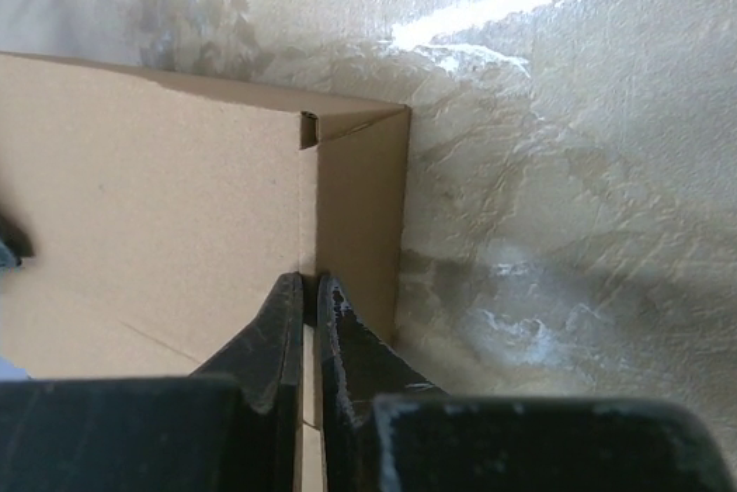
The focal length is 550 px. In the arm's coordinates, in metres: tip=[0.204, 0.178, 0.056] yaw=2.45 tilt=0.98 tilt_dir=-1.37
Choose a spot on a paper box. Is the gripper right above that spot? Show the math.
Paper box: pixel (157, 196)
Going straight down, the gripper lands at: (370, 264)
Offset right in the picture ≈ -0.054 m
Offset up in the picture ≈ 0.016 m
Picture right, in the arm's axes = (cos(yaw), sin(yaw)) = (cos(2.45), sin(2.45)) = (-0.770, 0.638)
Picture up, in the arm's axes = (-sin(yaw), cos(yaw)) = (-0.638, -0.770)
Move = offset right × picture right + offset up × picture up = -0.054 × (-0.770, 0.638) + 0.016 × (-0.638, -0.770) = (0.031, -0.047) m
New position = tip + move = (0.204, 0.178) + (0.031, -0.047) = (0.235, 0.131) m
Length of the move = √(0.031² + (-0.047)²) = 0.056 m
Lined up (within 0.02 m)? 0.056 ≥ 0.02, so no
